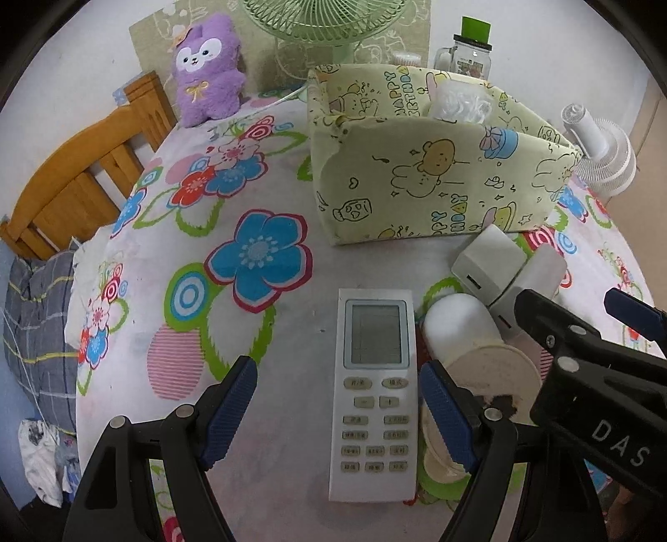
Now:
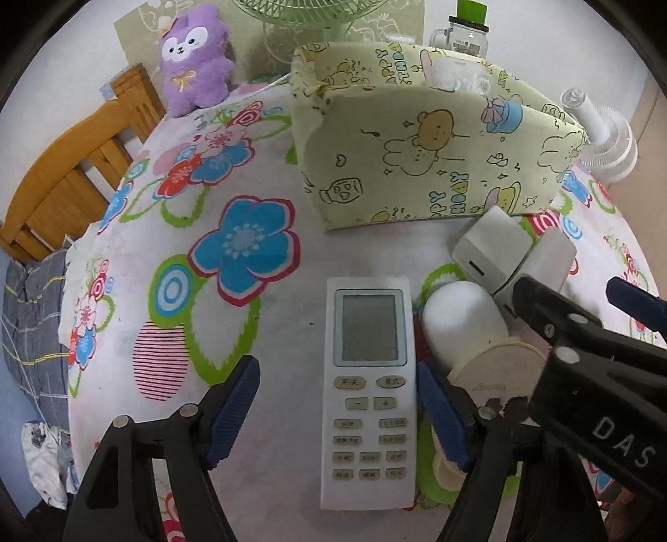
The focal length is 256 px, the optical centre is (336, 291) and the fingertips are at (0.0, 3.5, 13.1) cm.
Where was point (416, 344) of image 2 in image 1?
[418, 349]
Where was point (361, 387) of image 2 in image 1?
[368, 387]
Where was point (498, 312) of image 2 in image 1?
[493, 322]
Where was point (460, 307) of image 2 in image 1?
[458, 317]
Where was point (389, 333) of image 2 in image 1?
[394, 339]
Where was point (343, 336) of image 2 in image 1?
[352, 341]
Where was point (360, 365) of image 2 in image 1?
[367, 367]
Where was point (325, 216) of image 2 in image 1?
[336, 232]
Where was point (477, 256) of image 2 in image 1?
[475, 271]
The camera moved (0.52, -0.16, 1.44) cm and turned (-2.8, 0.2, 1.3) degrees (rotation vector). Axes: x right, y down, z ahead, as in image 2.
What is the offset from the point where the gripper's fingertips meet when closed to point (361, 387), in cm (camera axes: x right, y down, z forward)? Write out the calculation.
In image 1: (368, 387)
Lens distortion: small
Corrected for the turn = (368, 387) rotated by (2.8, -0.2, -1.3) degrees = (369, 372)
Shift in y = 372 - 387 = -15 px
Pixels from centre = 372 - 291 = 81 px
Depth = (focal length × move down - pixels from centre × move ahead) / shift = (256 × (-0.16) - 81 × 1.44) / (-15) = (-40.96 - 116.64) / (-15) = -157.6 / (-15) = 10.5 cm
Right of the camera ≈ 1.1 cm
Down from the camera ≈ 4.1 cm
Offset = (right, down, depth) - fingertips = (1.1, 4.1, 10.5) - (0.0, 3.5, 13.1) = (1.1, 0.6, -2.6) cm
Would closing now pinch that exact spot? maybe
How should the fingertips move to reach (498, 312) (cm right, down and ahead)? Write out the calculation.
In image 1: (493, 322)
Lens distortion: too large to triangulate
Depth by eye ≈ 12.4 cm
Right of the camera ≈ 9.1 cm
Down from the camera ≈ 1.2 cm
Offset = (right, down, depth) - fingertips = (9.1, 1.2, 12.4) - (0.0, 3.5, 13.1) = (9.1, -2.3, -0.7) cm
Would closing now pinch that exact spot? no
